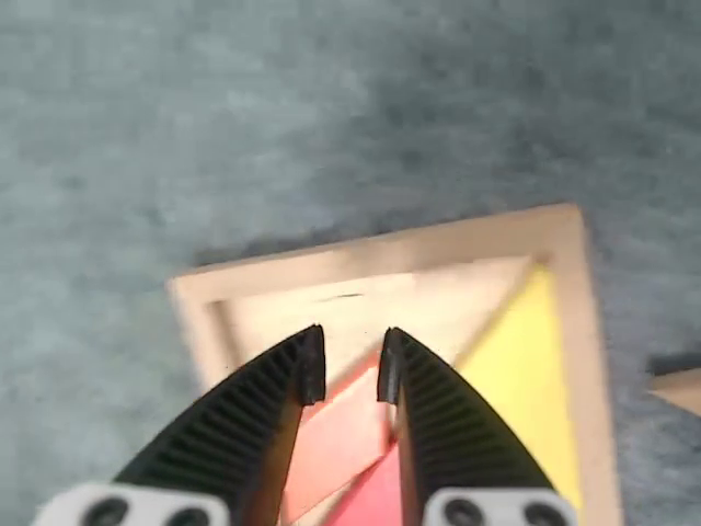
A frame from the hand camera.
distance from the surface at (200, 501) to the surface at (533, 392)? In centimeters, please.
That's roughly 11.8 centimeters.
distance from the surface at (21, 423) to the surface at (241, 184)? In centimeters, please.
That's roughly 18.3 centimeters.
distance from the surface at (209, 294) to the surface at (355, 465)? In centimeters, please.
That's roughly 8.1 centimeters.
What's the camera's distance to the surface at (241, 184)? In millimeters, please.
Depth: 170 millimeters.
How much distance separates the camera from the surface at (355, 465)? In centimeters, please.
I'd say 18.1 centimeters.
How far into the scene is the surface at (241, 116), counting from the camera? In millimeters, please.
The depth is 162 millimeters.
